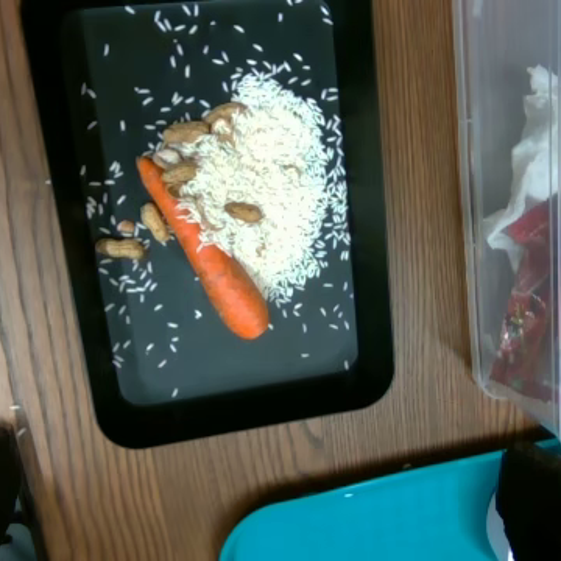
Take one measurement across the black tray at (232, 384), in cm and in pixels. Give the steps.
Actual span ≈ 20.4 cm
Edges: (61, 225), (382, 204)
Apparent span = √((382 − 61)² + (225 − 204)²) = 322 px
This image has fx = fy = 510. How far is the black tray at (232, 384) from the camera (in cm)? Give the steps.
Distance from the camera = focal length × actual span / apparent span = 510 × 20.4 / 322 = 32.3 cm
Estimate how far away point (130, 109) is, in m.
0.300
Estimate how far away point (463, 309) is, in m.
0.367
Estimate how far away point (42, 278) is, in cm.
31.1
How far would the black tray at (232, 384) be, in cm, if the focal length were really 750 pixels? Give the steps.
Distance from the camera = focal length × actual span / apparent span = 750 × 20.4 / 322 = 47.5 cm
